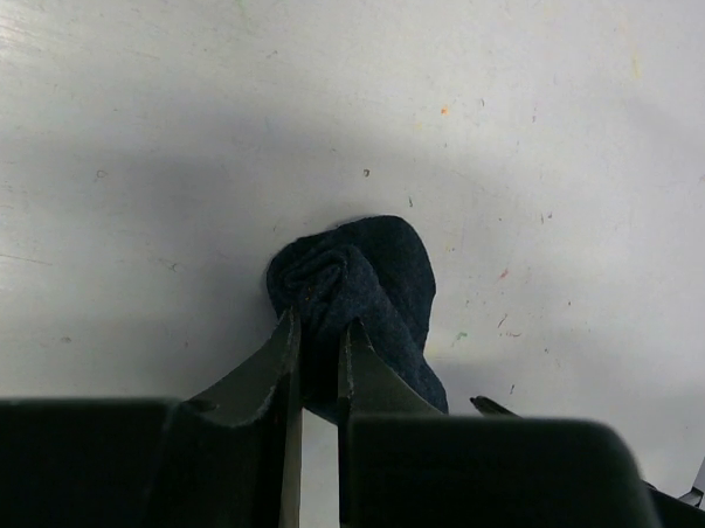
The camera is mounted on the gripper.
Say the depth of the spot at pixel (483,119). Use cm.

20 cm.

At what distance from the camera does the spot at pixel (600,200) appear, in cm?

27 cm.

How far is the spot at pixel (82,41) located from the spot at pixel (123,368), in cm?

9 cm.

If you measured from the camera, how much farther would the spot at pixel (191,282) be than the spot at pixel (82,41), in cm?

3 cm.

What distance separates the spot at pixel (504,354) from the spot at pixel (483,119), in cm?

13 cm.

